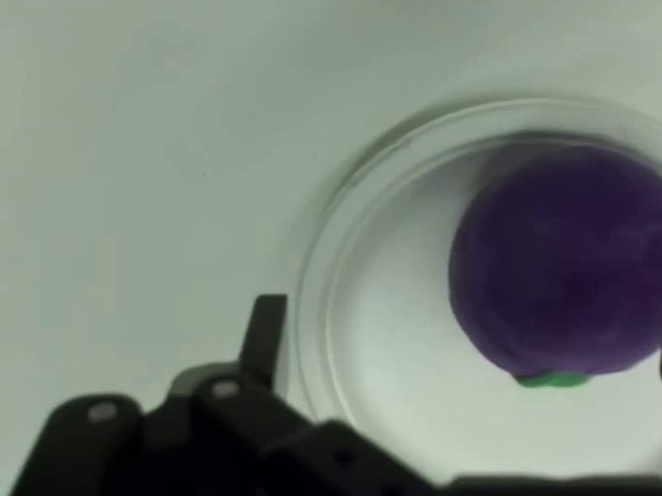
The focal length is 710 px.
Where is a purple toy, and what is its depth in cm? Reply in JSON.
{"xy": [575, 259], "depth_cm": 20.3}
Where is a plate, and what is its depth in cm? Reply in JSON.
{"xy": [392, 354], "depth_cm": 28.7}
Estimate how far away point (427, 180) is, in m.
0.263
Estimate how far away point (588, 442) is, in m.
0.276
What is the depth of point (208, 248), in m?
0.296
